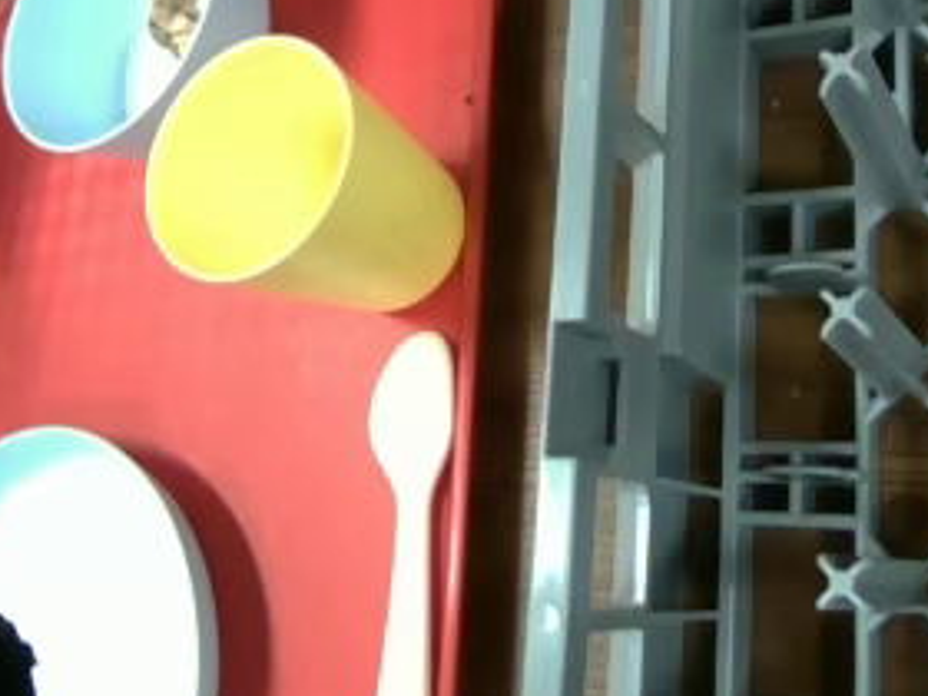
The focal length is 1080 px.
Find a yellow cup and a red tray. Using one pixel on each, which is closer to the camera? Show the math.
Yellow cup: at (362, 230), depth ≈ 31.3 cm
Red tray: at (213, 376), depth ≈ 41.0 cm
Depths: 31.3 < 41.0
Closer: yellow cup
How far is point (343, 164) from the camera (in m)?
0.295
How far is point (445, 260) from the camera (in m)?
0.358
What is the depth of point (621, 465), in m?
0.241
